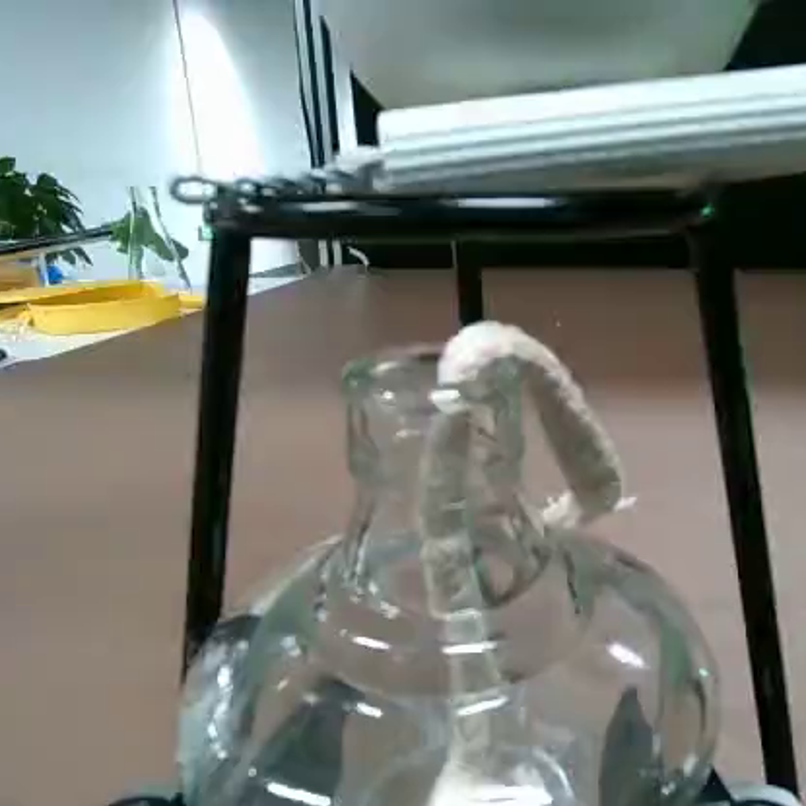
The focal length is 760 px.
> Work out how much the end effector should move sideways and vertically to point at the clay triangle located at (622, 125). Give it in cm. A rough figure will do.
2 centimeters to the right, then 10 centimeters up.
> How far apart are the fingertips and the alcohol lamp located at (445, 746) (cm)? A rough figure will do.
Roughly 5 centimeters.
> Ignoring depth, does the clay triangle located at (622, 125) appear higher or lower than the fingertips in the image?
Higher.
